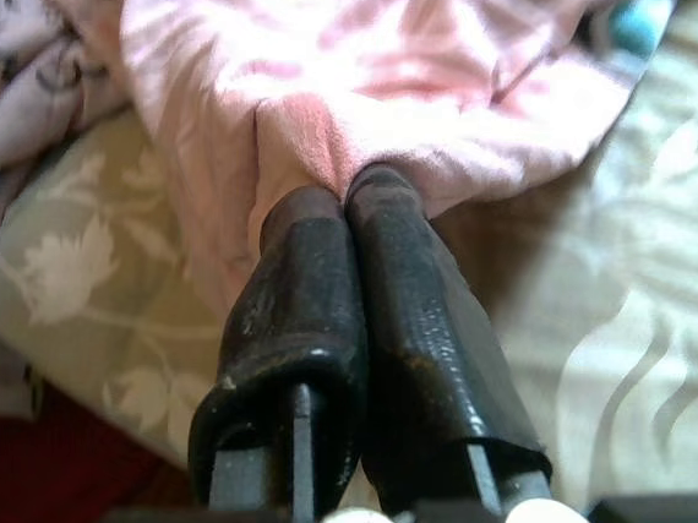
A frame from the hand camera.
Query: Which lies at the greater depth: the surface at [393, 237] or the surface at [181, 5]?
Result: the surface at [181, 5]
